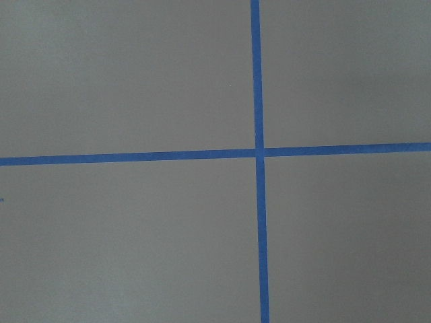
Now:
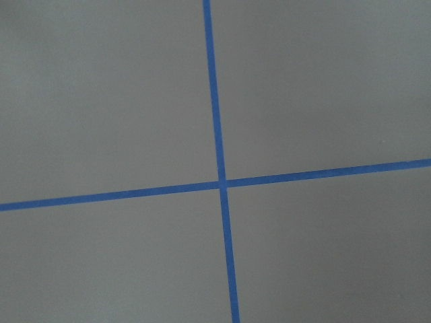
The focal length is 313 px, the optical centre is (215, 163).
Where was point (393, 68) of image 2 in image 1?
out of view
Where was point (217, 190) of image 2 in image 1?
[253, 159]
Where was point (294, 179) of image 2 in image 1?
[341, 152]
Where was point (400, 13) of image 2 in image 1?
out of view
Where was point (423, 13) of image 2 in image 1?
out of view
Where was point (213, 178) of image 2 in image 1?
[250, 145]
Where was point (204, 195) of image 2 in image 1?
[238, 163]
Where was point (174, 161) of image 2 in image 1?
[206, 122]
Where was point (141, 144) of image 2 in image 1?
[170, 101]
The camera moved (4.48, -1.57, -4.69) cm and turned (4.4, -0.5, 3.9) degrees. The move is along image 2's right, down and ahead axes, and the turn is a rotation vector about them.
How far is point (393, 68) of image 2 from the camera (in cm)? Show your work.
In image 1: out of view, so can't triangulate
Estimated depth ~ 39.7 cm
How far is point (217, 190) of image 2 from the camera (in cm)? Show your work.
In image 1: (253, 159)
Lens distortion: small
Corrected for the turn = (253, 159) rotated by (-4.4, 0.5, -3.9) degrees = (256, 180)
Parallax in x = 256 - 217 = 39 px
Pixels from centre = 256 - 215 = 41 px
Depth = (focal length * move right - pixels from centre * move ahead) / parallax = (313 * 4.48 - 41 * (-4.69)) / 39 = (1402.24 - (-192.29)) / 39 = 1594.53 / 39 = 40.9 cm
